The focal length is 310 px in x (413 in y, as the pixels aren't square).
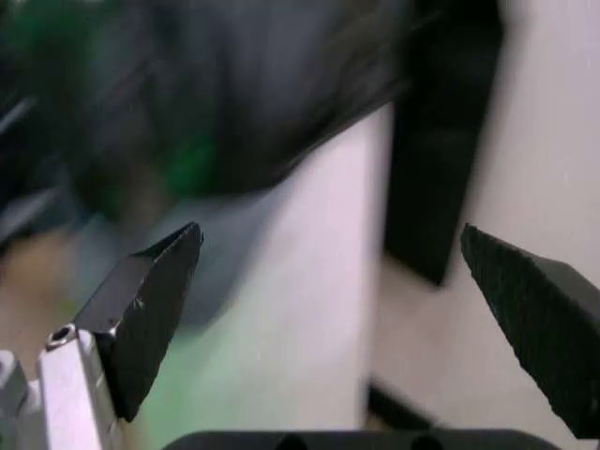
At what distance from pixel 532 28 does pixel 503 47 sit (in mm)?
65

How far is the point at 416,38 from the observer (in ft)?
1.201

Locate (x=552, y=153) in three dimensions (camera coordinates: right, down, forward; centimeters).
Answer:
(30.0, -6.6, 35.1)

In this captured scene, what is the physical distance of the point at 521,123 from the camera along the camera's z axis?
36.3 cm

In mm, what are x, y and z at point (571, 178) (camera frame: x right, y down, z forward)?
(317, -43, 345)

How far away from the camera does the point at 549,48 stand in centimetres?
34.2

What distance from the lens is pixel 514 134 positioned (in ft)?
1.210

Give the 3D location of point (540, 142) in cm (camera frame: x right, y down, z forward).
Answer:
(29.0, -7.6, 35.6)

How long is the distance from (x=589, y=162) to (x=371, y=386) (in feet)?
1.200

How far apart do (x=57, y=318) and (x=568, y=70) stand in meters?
0.791

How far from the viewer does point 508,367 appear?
0.398 metres

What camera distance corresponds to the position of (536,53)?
0.349 metres

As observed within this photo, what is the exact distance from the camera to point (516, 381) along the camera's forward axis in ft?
1.297

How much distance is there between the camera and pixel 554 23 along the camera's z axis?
0.338 meters

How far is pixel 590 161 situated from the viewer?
335 millimetres
